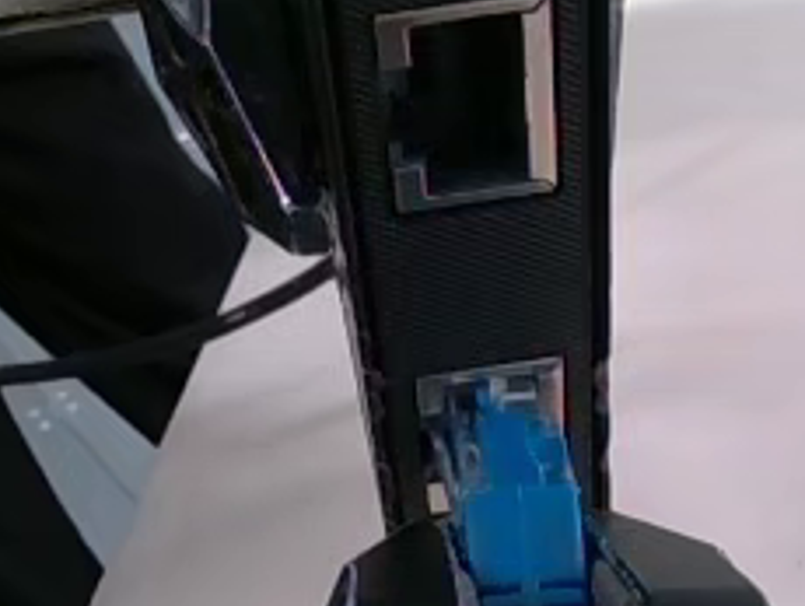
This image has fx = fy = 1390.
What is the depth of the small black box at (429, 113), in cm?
9.8
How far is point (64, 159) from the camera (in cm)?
77.7
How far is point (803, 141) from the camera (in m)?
0.32
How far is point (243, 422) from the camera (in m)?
0.33
